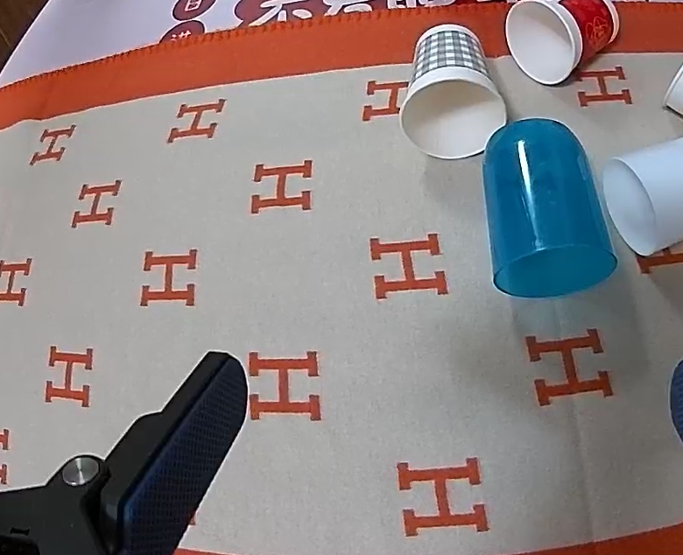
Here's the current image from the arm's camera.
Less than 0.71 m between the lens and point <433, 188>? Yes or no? yes
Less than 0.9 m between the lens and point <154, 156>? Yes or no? yes
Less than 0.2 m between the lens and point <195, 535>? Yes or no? no
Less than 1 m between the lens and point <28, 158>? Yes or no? yes
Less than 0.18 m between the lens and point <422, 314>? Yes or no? no
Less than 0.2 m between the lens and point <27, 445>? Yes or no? no
